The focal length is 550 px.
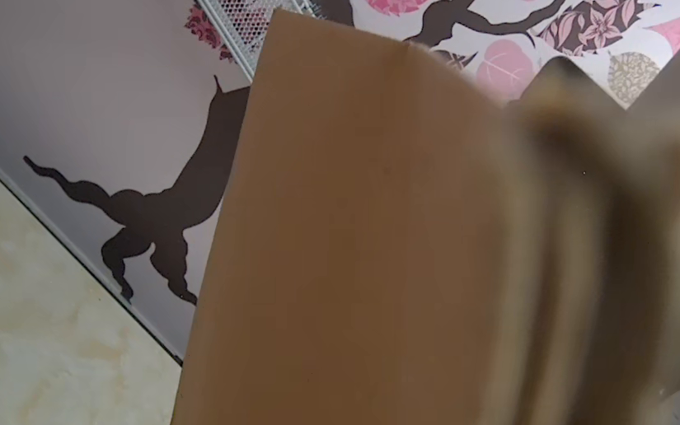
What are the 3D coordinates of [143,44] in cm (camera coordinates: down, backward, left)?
(-15.6, -60.5, 19.6)

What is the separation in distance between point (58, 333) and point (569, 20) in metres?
0.578

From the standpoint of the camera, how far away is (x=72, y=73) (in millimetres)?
619

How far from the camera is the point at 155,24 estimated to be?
59.7 cm

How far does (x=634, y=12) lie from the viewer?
22.12 inches

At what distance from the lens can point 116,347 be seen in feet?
1.923

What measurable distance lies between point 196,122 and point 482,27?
317 mm

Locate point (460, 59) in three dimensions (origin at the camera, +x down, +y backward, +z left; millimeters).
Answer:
(-147, -591, -129)

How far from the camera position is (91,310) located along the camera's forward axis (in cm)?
58.7

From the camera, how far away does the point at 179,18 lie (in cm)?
59.4

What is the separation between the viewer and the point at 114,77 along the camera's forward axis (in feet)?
2.031

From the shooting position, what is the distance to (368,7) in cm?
58.0

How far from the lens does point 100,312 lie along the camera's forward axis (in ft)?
1.970

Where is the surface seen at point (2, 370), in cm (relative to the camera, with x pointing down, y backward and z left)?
(12.3, -46.7, 27.4)
